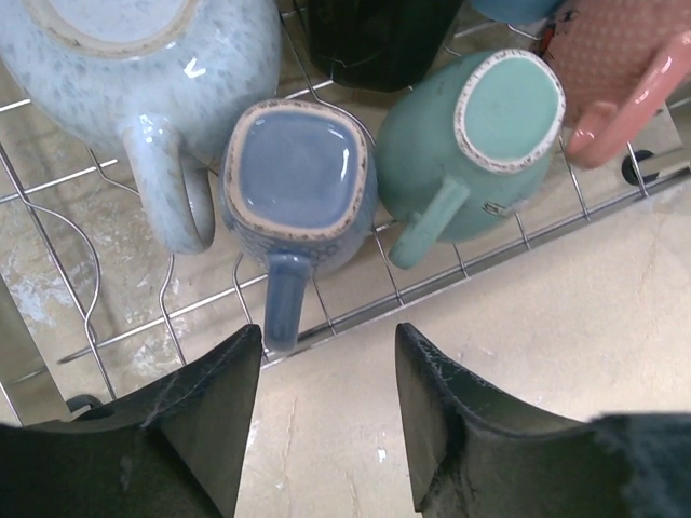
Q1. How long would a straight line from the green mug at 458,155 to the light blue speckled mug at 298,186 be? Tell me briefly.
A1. My estimate is 69 mm.

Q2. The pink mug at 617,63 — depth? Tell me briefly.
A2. 170 mm, roughly.

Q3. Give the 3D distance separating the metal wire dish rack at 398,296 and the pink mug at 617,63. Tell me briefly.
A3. 160 mm or so.

